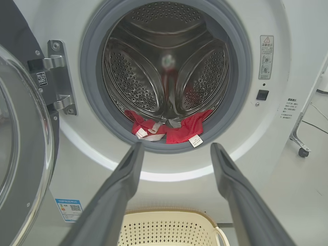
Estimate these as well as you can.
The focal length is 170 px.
I'm trying to tell which is farther from the camera, point (81,34) or point (157,226).
=> point (157,226)
Measure the straight-line distance from point (81,34) to point (157,226). I need it in mm. Just the number.
=> 498
How far does the camera sit from point (179,145) in mm? Just the number.
=> 417
i need the depth for point (3,15)
I need it in mm. Just the number.
=> 224
Estimate the camera's range to point (69,14). I need it in mm. Just the number.
=> 297
Point (3,15) to point (179,145), how far in mm? Just the number.
=> 368
